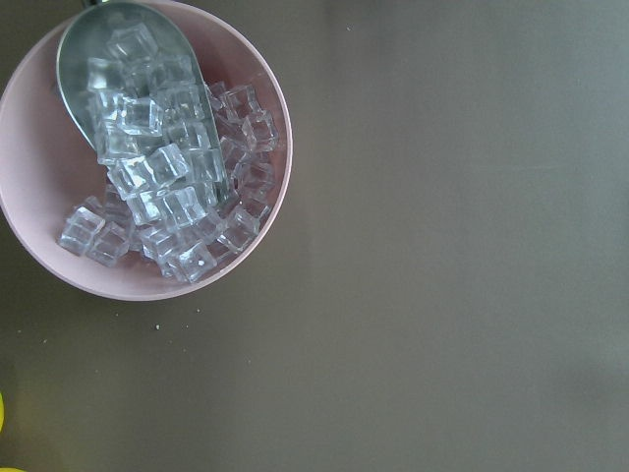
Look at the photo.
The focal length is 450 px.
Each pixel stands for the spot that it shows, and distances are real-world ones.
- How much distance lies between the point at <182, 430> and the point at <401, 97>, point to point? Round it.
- 34cm.
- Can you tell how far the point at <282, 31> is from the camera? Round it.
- 40cm.
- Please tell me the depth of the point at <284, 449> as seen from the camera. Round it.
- 38cm.
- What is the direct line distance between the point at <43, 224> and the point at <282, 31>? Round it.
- 25cm.
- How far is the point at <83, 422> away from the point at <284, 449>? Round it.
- 17cm.
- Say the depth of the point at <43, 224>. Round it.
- 32cm.
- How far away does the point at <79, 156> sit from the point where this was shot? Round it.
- 36cm.
